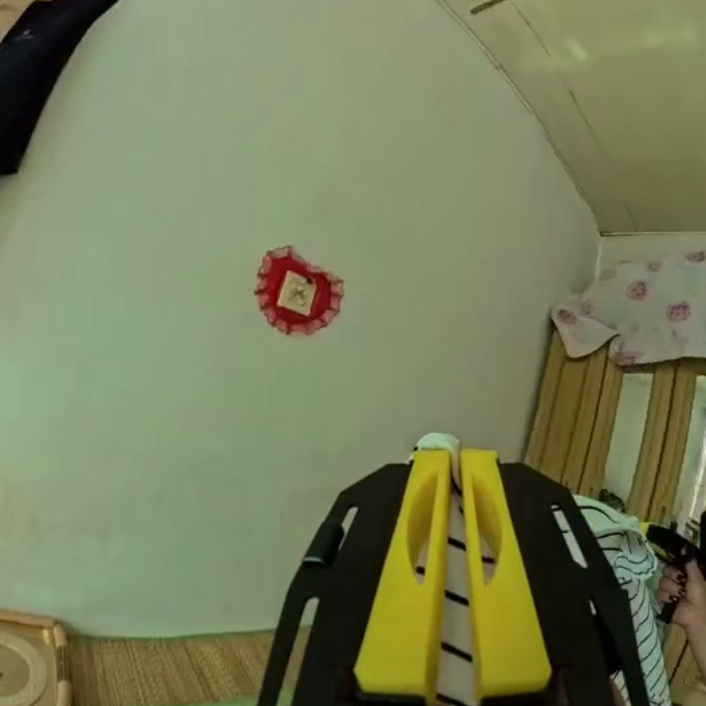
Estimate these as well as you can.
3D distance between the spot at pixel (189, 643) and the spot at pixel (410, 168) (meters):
2.221
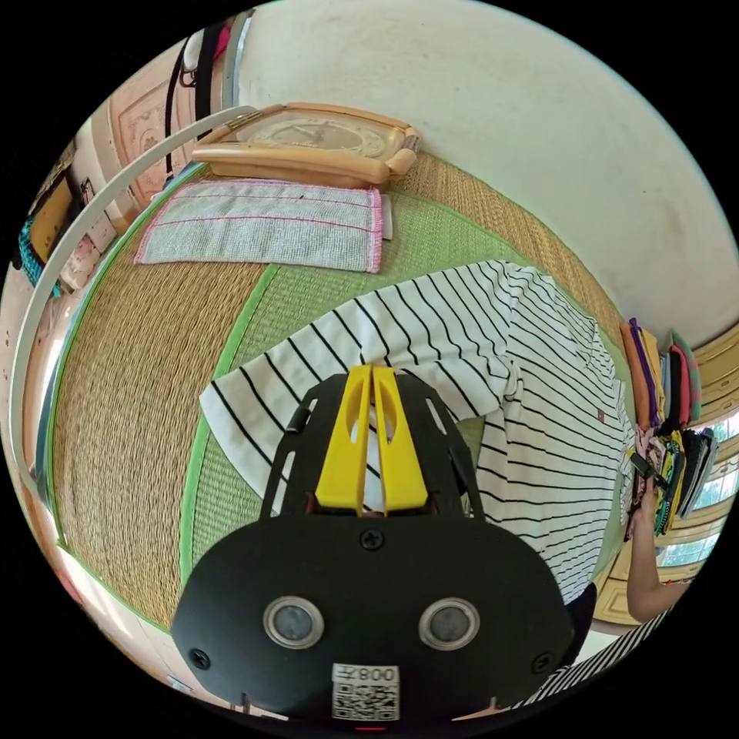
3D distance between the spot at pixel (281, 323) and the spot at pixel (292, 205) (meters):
0.215
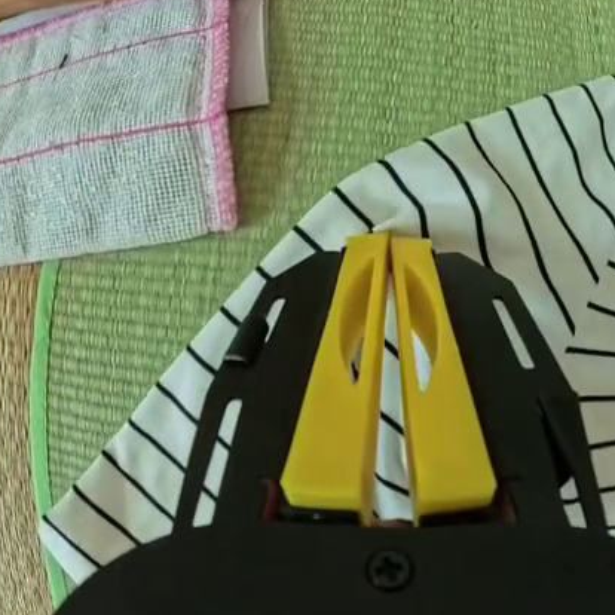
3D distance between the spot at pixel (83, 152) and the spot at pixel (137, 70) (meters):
0.067
